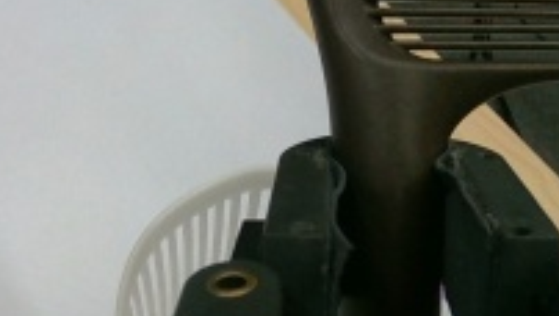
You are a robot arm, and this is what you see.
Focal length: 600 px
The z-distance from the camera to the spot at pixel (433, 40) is nine centimetres.
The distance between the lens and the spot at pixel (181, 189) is thirty-two centimetres.
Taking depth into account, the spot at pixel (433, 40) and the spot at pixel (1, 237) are twenty-six centimetres apart.
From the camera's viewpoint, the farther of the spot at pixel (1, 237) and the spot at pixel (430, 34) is the spot at pixel (1, 237).
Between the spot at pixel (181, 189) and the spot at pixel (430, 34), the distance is twenty-four centimetres.
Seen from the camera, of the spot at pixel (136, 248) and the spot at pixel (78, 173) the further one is the spot at pixel (78, 173).
